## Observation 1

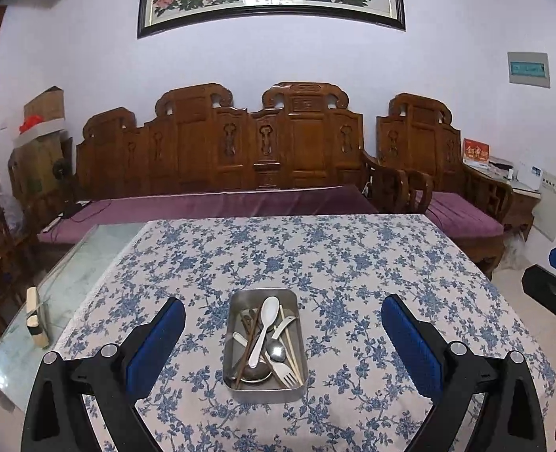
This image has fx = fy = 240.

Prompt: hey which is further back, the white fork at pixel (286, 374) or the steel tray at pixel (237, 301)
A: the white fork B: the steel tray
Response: B

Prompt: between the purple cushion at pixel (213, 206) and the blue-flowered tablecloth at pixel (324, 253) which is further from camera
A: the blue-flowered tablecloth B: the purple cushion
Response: B

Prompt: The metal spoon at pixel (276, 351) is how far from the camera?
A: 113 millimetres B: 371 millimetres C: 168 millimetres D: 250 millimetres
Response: B

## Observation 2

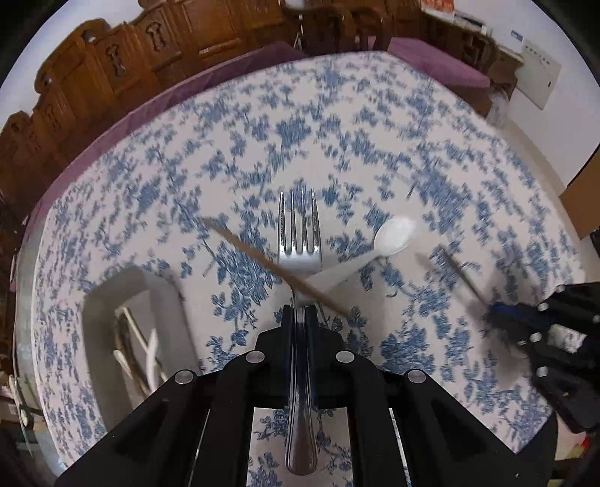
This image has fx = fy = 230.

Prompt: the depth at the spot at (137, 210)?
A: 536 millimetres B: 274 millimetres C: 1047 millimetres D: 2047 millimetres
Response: B

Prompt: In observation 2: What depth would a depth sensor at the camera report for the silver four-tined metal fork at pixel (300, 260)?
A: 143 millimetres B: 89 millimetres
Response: A

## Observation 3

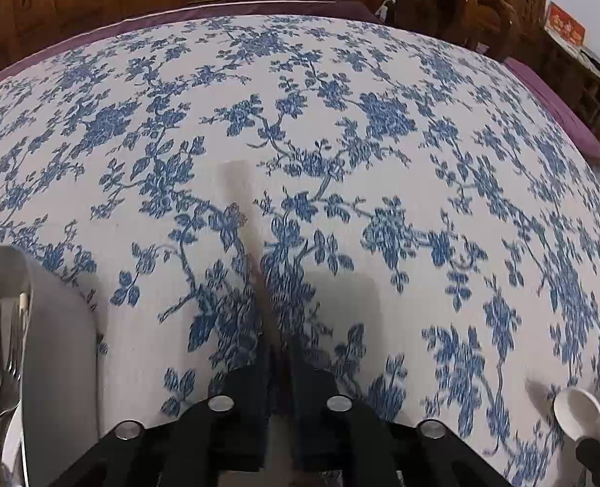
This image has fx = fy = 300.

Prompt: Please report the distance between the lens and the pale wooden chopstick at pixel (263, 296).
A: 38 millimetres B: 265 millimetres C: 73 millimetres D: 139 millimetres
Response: D

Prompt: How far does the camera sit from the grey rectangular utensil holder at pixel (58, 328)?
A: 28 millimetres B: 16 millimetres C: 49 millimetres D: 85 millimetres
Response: D

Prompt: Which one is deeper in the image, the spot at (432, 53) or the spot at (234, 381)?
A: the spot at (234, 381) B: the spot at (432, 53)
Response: B

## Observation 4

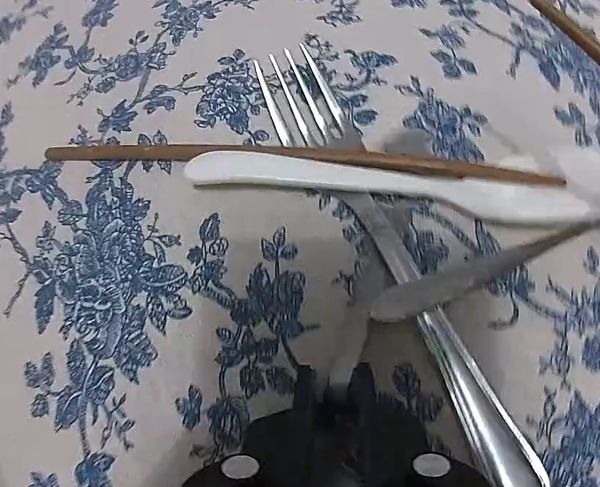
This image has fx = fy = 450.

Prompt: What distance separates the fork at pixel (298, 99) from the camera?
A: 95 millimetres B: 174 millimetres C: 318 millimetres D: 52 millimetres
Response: B

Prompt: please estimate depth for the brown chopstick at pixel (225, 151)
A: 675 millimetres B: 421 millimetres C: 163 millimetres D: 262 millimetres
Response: C

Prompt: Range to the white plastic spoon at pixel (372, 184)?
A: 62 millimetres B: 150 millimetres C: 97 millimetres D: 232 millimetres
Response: B

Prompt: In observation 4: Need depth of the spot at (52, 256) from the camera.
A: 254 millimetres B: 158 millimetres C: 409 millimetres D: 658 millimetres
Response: B

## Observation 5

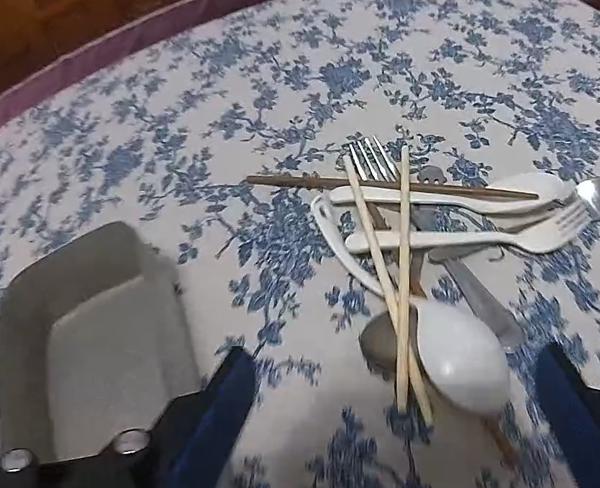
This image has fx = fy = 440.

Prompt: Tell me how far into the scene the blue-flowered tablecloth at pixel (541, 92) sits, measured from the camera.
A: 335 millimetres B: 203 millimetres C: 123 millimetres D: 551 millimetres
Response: A

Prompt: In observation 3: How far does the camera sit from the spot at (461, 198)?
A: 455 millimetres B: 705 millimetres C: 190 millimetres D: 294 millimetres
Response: C

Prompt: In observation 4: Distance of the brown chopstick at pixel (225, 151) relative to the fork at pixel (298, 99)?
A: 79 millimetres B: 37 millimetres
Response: B

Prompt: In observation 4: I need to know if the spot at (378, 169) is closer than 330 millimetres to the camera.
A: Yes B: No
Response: A

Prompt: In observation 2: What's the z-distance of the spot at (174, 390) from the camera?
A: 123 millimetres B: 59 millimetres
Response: B

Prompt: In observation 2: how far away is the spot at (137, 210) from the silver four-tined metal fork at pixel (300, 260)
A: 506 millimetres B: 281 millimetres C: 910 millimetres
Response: B

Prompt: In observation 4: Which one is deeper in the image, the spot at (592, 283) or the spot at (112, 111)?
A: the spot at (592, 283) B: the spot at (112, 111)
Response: B

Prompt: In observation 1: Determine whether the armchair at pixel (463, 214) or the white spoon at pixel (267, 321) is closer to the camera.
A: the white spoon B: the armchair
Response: A

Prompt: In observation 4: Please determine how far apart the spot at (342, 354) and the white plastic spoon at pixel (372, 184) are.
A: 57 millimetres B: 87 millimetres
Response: A

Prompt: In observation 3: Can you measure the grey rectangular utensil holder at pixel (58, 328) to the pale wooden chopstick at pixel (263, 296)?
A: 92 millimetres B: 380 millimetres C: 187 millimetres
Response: A

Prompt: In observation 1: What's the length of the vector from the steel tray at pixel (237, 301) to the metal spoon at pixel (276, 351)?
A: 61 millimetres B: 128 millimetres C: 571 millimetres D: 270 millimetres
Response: B

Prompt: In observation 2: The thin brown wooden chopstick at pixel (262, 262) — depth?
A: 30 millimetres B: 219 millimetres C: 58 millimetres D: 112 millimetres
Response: B

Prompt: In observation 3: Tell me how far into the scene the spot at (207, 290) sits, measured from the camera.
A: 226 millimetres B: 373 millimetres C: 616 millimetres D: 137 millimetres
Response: D

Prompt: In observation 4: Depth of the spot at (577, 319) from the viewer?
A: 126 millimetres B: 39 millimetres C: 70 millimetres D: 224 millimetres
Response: A

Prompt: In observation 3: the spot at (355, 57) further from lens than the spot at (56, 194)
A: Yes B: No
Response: A

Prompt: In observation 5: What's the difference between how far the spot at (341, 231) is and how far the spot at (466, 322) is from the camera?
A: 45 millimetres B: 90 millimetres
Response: B

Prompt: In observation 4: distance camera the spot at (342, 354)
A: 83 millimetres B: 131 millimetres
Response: B

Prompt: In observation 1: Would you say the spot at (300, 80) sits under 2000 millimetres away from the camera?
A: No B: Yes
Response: B

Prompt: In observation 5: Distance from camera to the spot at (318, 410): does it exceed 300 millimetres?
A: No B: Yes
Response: A

